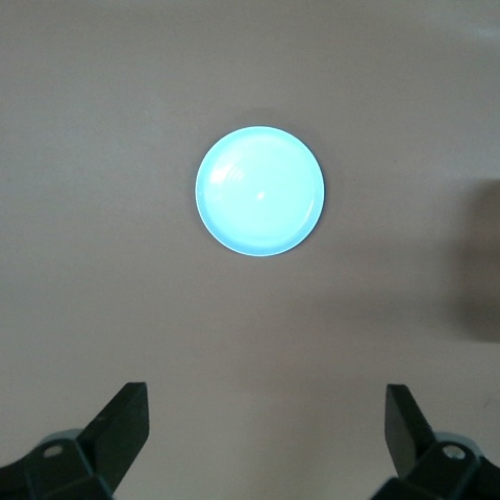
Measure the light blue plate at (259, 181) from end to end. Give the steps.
True size ≈ 18.5 cm
Endpoints: (259, 126), (259, 255)
Apparent size = 255 - 126 = 129 px
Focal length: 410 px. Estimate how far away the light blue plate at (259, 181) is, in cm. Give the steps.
Distance from the camera = focal length × true size / apparent size = 410 × 18.5 / 129 = 58.8 cm
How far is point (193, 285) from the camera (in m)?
0.61
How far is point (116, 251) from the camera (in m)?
0.60
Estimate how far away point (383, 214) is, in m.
0.61
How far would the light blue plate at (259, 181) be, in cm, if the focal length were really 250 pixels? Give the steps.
Distance from the camera = focal length × true size / apparent size = 250 × 18.5 / 129 = 35.9 cm
